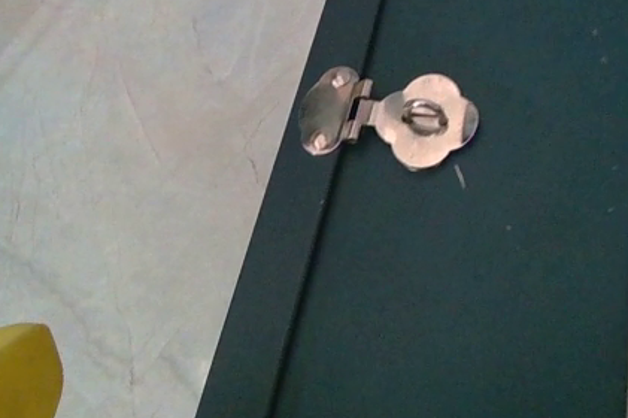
Question: What two moves in the plane normal to the approach direction would put the TCP in line with the upturned metal hasp @ (391, 120), in centimeters? Count right and up as positive.
Answer: [+0.9, +1.8]

Question: how far ahead of the gripper tips is the upturned metal hasp @ (391, 120) along its axis
Measure in centimeters.
Answer: 4.9

